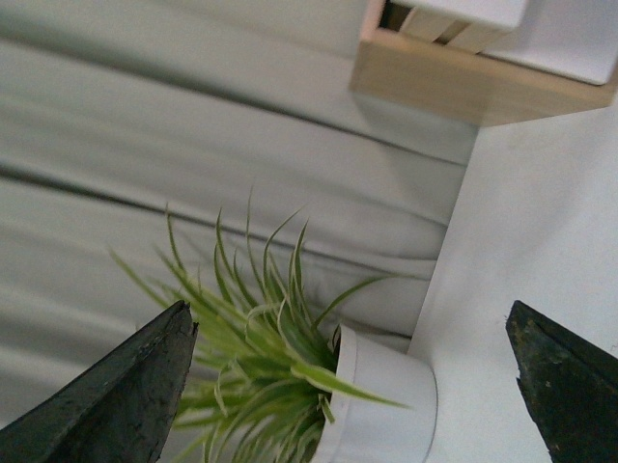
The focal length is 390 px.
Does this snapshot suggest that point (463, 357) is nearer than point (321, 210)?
Yes

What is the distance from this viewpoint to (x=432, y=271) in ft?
2.00

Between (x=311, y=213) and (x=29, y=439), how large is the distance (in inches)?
21.06

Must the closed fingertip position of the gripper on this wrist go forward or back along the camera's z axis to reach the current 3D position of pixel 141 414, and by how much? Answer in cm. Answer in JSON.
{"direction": "back", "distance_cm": 2.7}

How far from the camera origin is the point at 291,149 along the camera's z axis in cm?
55.4

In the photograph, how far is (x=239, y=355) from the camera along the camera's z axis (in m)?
0.43

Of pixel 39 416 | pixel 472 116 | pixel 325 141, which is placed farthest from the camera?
pixel 325 141

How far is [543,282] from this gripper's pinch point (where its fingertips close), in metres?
0.31

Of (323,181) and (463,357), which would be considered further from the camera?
(323,181)

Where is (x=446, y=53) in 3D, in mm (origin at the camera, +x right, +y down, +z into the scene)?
(110, -146, 304)

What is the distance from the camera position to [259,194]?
0.58 metres

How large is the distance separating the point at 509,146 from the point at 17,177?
67.4 cm

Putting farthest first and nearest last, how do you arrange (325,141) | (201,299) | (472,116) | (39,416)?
(325,141), (472,116), (201,299), (39,416)

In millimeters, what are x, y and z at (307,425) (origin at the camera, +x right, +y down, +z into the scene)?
(-1, 216, 437)

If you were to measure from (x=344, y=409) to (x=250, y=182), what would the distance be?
1.098ft

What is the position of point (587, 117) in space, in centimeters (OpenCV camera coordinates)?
(24.6, -10.6, 33.7)

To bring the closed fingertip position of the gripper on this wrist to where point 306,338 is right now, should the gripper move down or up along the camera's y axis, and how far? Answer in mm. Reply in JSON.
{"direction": "down", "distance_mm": 109}

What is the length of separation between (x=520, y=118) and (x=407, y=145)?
16.4cm

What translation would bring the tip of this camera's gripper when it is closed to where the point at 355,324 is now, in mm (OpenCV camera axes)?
(64, 121, 510)

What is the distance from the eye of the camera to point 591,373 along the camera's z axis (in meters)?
0.07

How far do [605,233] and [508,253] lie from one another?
0.420 ft

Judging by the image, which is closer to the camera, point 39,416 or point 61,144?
point 39,416

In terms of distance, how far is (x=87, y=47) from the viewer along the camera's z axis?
1.778 feet

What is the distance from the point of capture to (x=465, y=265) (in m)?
0.50

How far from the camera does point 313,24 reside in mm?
560

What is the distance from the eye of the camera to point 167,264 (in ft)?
1.81

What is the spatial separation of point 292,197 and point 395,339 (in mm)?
280
